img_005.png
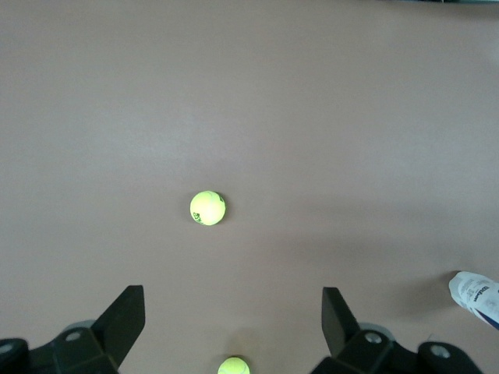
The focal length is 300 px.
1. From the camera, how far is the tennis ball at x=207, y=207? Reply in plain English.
577 mm or so.
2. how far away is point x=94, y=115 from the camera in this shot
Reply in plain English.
Its depth is about 628 mm.
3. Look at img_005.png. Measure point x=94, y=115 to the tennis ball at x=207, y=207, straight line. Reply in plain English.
Approximately 313 mm.
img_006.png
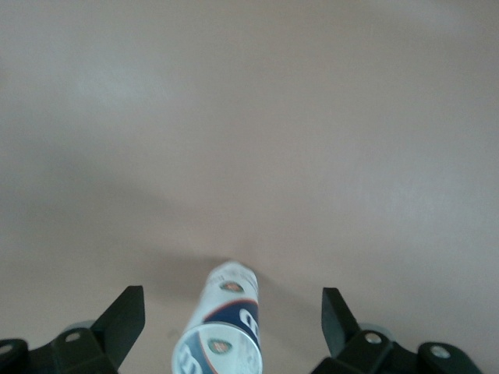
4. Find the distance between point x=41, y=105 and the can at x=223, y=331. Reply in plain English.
Straight line: 427 mm.
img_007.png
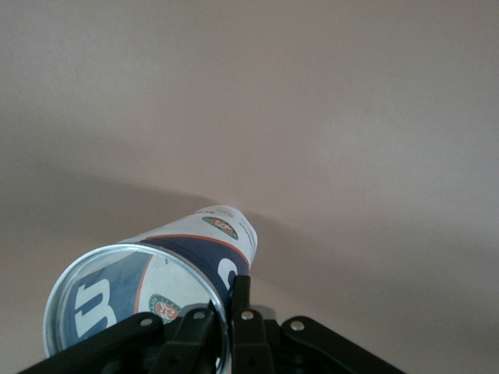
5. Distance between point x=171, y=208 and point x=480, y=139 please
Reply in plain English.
~377 mm
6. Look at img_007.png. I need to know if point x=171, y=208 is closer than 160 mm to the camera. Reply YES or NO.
NO
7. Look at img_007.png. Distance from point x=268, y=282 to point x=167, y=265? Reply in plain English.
They're about 192 mm apart.
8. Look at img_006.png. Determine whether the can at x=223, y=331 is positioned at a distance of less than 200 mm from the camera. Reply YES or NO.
NO
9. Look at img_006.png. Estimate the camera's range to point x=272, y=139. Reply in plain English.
It's roughly 444 mm from the lens.
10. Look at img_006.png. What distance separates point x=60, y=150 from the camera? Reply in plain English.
The depth is 452 mm.
